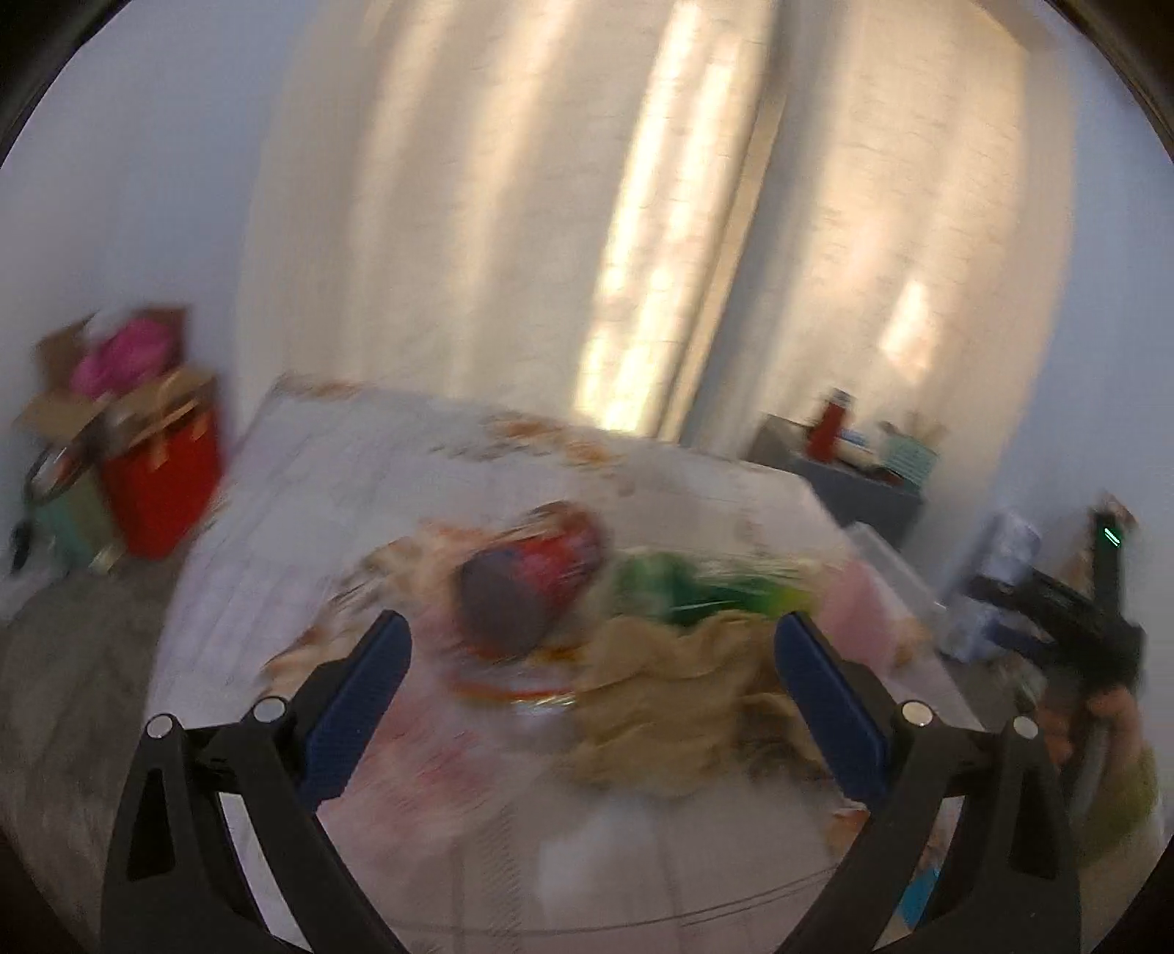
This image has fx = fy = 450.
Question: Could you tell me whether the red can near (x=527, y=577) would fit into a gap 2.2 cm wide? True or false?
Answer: False.

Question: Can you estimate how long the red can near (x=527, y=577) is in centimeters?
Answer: Around 11 cm long.

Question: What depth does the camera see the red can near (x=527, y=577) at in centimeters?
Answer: Its depth is about 22 cm.

